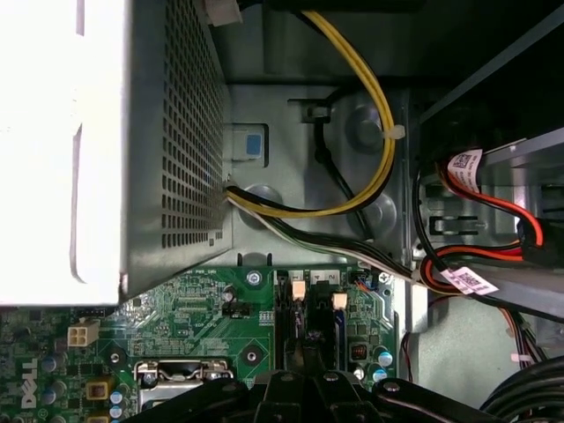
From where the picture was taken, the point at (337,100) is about 21.3 cm away.
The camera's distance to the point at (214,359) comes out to 19.3 cm.
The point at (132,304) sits 19.4 cm from the camera.
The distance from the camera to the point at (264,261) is 20.6 cm.
